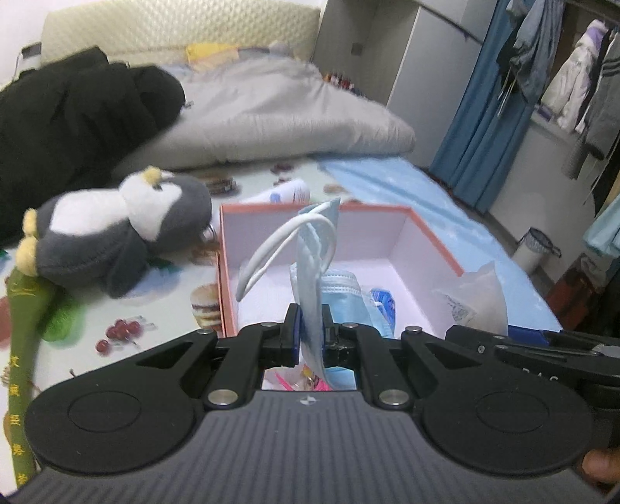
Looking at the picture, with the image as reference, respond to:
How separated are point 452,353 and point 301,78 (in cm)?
135.3

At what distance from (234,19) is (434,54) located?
1.321 metres

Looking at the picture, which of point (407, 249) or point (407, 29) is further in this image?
point (407, 29)

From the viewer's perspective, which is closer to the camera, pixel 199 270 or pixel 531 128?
pixel 199 270

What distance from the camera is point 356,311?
0.180m

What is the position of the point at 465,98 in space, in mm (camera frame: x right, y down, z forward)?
(1245, -1163, 1871)

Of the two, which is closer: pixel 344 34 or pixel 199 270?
pixel 199 270

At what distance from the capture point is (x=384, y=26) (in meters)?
1.555

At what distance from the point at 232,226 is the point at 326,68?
6.223ft

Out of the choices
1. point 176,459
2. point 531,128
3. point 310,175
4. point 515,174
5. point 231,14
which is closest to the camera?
point 176,459

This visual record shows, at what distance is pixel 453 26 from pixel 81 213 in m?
2.230

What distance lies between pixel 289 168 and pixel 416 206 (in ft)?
1.112

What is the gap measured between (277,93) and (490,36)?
77.25 inches

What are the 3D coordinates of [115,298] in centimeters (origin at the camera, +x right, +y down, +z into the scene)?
(-28.0, 7.9, 34.5)

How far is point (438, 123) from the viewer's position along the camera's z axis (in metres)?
2.009

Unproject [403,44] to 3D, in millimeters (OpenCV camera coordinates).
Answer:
(601, -1270, 1462)

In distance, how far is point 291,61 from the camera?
1.224 metres

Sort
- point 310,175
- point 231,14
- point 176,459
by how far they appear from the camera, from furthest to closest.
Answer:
point 231,14 > point 310,175 > point 176,459

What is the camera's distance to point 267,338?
101 millimetres

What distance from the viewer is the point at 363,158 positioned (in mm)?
874

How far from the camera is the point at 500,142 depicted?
1.717 metres

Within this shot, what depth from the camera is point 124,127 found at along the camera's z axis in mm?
414

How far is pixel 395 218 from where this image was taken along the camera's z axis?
18.48 inches
